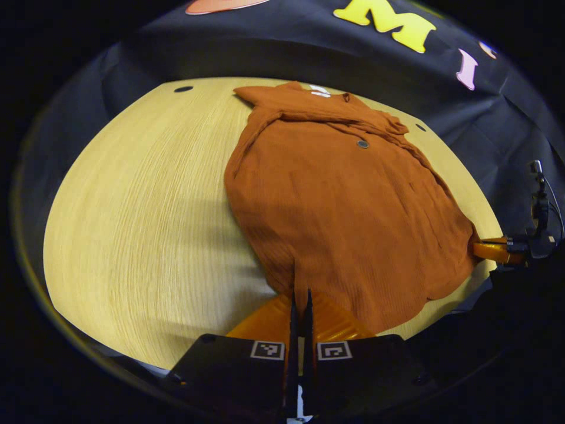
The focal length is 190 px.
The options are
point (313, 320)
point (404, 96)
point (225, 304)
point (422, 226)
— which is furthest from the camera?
point (404, 96)

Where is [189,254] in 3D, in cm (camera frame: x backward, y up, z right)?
(-13.2, -3.7, -7.4)

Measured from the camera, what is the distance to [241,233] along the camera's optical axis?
6.00 inches

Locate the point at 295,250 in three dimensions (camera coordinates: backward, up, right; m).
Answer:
(-0.145, -0.035, 0.010)

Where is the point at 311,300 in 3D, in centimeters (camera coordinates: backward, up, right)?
(-11.6, -6.9, 1.8)

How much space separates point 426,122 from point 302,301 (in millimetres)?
966

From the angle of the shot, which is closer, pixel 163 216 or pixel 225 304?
pixel 225 304

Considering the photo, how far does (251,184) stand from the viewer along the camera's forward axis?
180 millimetres

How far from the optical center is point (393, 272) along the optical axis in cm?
14.5

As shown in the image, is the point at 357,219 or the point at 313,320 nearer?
the point at 313,320

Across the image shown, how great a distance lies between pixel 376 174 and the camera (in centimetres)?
22.2

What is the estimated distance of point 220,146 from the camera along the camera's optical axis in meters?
0.21

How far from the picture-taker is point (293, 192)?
0.594 feet

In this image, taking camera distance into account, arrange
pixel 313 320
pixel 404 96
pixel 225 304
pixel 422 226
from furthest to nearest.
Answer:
pixel 404 96, pixel 422 226, pixel 225 304, pixel 313 320

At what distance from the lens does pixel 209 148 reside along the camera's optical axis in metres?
0.21

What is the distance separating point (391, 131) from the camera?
1.030 ft

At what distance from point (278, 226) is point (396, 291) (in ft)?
0.42

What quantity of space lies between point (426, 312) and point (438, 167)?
1.260 ft

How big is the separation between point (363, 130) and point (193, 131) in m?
0.28

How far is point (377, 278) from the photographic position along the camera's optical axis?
0.14 meters

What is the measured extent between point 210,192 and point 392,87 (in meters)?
0.71

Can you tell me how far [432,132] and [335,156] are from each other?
27.23 inches
